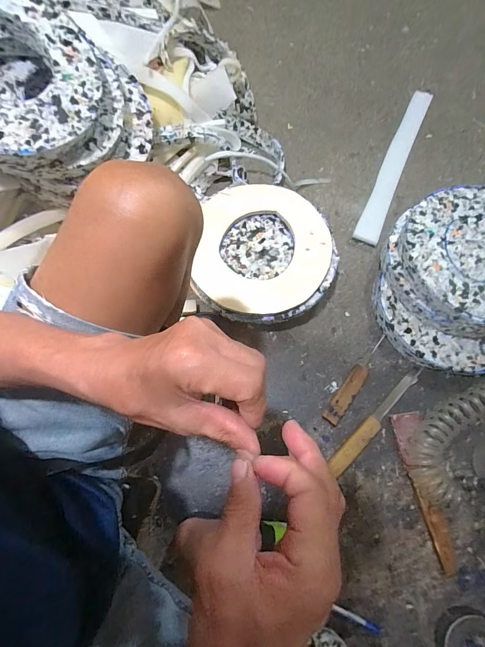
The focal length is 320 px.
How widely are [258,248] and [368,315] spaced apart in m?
0.29

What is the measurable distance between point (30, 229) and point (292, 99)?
0.81 meters

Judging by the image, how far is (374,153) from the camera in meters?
0.86

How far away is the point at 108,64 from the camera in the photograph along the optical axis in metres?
0.63

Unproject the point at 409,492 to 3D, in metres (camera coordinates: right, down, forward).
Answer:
(0.312, 0.317, 0.597)

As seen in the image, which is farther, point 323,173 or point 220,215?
point 323,173

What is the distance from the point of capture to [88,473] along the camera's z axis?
366 millimetres

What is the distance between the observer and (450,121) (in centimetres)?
92.0

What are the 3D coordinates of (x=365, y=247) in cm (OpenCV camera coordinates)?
(29.7, -18.4, 77.1)

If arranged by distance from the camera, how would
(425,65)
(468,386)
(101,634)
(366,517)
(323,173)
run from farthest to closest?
(425,65)
(323,173)
(468,386)
(366,517)
(101,634)

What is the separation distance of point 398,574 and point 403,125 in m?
1.08

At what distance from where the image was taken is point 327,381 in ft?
2.17

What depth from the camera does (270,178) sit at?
2.715ft

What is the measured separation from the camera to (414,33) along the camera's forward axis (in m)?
1.04

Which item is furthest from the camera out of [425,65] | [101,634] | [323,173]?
[425,65]

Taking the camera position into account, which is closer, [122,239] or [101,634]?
[122,239]

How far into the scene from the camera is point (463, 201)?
2.199 feet

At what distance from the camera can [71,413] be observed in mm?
330

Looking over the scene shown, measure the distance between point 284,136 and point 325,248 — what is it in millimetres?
432

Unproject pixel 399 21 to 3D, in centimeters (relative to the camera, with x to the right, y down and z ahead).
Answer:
(52.4, -100.5, 106.0)

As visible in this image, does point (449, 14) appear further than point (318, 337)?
Yes

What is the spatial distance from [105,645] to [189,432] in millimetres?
255

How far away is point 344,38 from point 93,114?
0.95 meters
